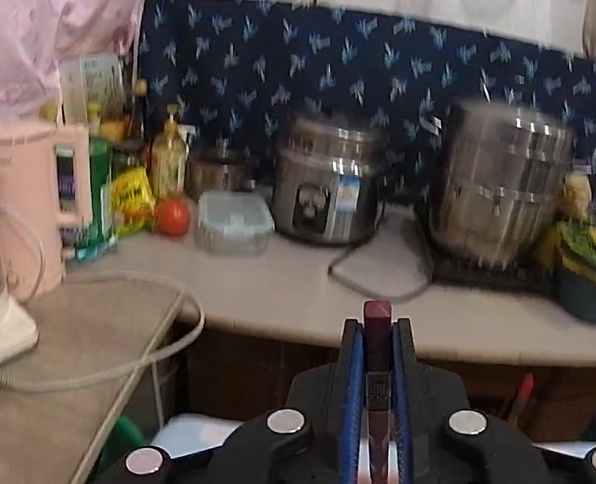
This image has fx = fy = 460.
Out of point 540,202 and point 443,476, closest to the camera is point 443,476.
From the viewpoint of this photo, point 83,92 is 37.8 inches away.
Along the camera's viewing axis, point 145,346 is 23.0 inches out.
